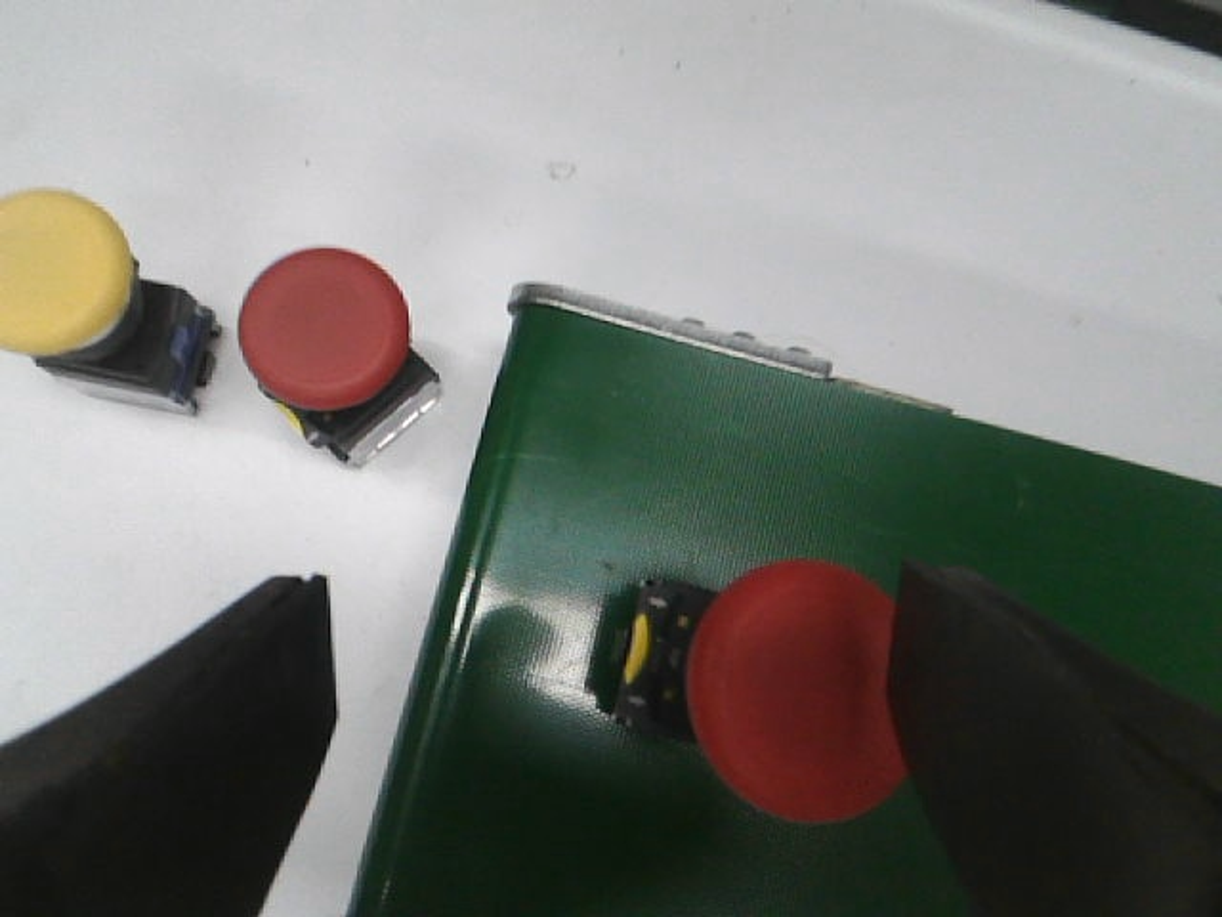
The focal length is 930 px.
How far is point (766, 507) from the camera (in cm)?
22.4
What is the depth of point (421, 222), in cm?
30.2
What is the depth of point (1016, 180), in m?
0.33
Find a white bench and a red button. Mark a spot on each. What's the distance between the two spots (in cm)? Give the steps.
White bench: at (764, 172), depth ≈ 31.9 cm
Red button: at (783, 684), depth ≈ 14.1 cm
Difference in the image plane ≈ 12.6 cm
Depth difference = 31.9 - 14.1 = 17.8 cm
Distance = √(difference in the image plane² + depth difference²) = √(12.6² + 17.8²) = 21.8 cm
